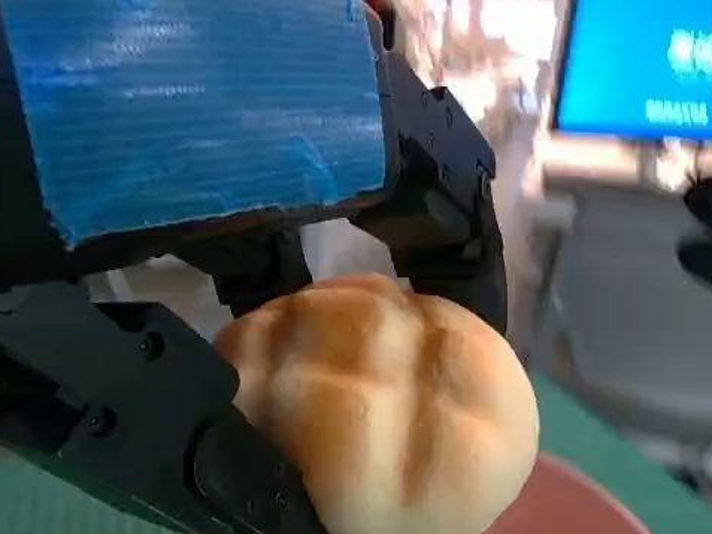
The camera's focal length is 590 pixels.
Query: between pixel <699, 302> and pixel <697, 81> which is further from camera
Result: Pixel <697, 81>.
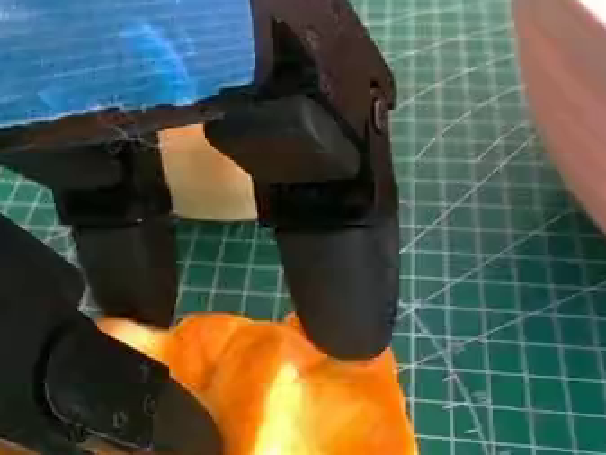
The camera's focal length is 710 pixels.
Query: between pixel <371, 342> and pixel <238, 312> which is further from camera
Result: Pixel <238, 312>.
